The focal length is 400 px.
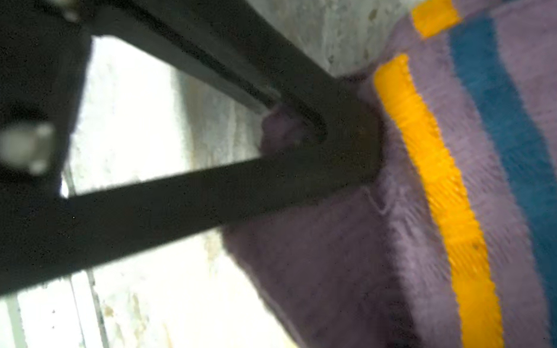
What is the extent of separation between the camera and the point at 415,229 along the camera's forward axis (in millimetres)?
88

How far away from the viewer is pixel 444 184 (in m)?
0.08

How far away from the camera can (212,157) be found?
137 mm

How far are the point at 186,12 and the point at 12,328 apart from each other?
0.20 metres

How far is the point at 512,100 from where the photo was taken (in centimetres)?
7.0

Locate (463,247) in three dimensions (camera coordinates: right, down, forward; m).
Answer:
(0.040, 0.015, 0.081)

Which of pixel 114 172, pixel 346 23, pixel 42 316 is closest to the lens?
pixel 346 23

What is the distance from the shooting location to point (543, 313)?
0.07 meters

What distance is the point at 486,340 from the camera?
79mm

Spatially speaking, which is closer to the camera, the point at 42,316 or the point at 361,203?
the point at 361,203

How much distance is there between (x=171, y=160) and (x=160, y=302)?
1.92 inches

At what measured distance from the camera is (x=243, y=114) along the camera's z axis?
127 millimetres

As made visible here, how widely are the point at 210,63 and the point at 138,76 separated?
0.239 ft

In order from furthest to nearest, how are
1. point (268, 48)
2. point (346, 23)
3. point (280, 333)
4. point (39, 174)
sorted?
point (280, 333), point (346, 23), point (268, 48), point (39, 174)

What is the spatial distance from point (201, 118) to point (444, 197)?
3.34 inches

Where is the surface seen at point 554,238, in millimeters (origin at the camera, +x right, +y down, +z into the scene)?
(53, 12, 68)

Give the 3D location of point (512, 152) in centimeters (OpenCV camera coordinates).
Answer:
(4.7, -0.4, 7.2)

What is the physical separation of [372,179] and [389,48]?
2.9 centimetres

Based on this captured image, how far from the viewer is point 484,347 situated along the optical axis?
0.08 metres

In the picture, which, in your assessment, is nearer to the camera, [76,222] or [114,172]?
[76,222]

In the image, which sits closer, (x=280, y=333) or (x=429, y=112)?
(x=429, y=112)

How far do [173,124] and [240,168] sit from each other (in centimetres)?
8.0

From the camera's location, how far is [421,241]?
3.44 inches
